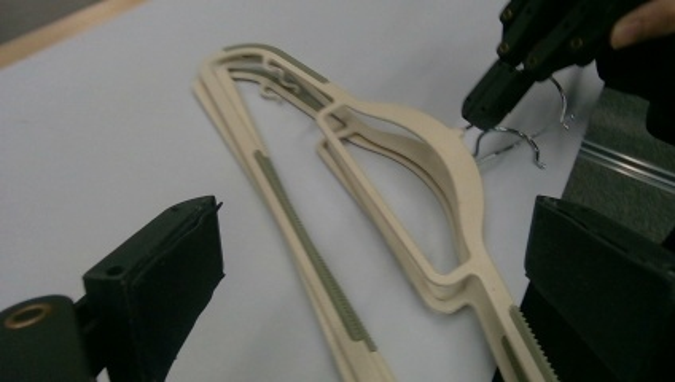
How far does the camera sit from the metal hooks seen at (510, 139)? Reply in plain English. The estimated depth of the metal hooks seen at (510, 139) from the camera is 27.6 centimeters.
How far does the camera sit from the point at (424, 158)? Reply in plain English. The estimated depth of the point at (424, 158) from the camera is 25.4 centimeters.
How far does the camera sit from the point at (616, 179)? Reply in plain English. The estimated depth of the point at (616, 179) from the camera is 95.8 centimeters.
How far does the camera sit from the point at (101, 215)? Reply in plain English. The estimated depth of the point at (101, 215) from the camera is 23.9 centimeters.
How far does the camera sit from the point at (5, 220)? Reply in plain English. The estimated depth of the point at (5, 220) from the camera is 23.8 centimeters.
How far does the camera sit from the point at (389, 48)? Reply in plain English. The estimated depth of the point at (389, 48) from the camera is 35.4 centimeters.
